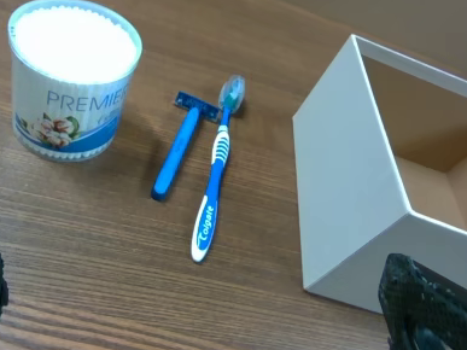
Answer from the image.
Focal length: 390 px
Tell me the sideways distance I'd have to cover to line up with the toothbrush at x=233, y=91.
3.5 cm to the right
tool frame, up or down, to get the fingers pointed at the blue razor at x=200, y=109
down
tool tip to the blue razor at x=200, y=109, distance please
approximately 26.3 cm
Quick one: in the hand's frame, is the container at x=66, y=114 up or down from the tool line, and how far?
2.2 cm down
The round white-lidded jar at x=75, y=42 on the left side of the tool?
yes
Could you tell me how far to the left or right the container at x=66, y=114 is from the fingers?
7.8 cm to the left
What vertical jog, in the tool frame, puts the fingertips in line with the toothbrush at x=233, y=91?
5.1 cm down
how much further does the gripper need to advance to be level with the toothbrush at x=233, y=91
approximately 27.3 cm
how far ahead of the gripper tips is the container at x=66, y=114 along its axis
approximately 15.0 cm
